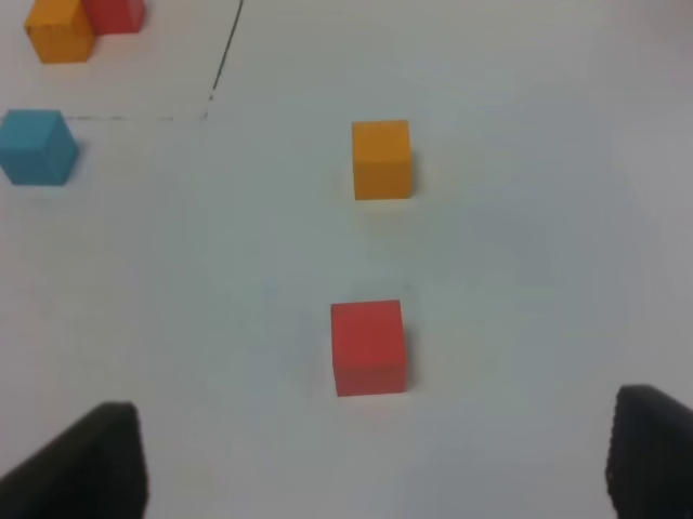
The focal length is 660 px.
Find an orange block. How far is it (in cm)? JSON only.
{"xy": [381, 159], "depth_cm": 42.9}
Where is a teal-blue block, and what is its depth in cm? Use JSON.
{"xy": [38, 146], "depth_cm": 43.5}
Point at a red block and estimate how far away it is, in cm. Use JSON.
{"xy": [368, 346], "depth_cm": 34.6}
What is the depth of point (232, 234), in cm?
43.9
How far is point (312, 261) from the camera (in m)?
0.427
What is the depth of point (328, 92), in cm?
52.8
